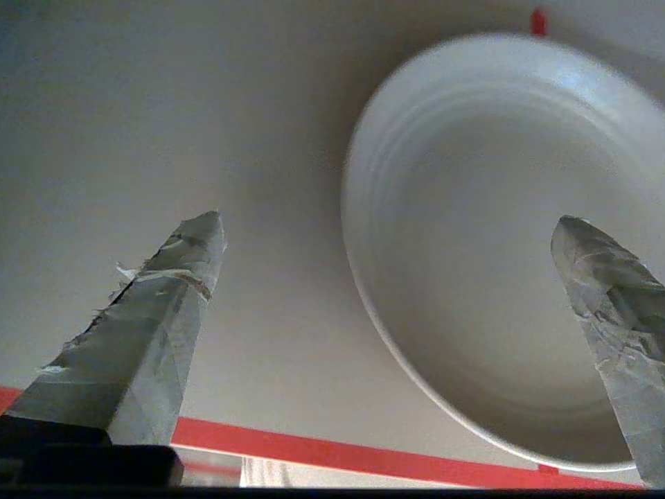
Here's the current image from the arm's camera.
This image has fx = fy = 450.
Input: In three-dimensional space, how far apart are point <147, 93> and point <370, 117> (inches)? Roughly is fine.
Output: 4 in.
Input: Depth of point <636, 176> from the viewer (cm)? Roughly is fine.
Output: 22 cm.
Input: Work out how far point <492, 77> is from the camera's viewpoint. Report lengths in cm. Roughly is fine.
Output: 22 cm.
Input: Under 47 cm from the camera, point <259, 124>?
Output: Yes.
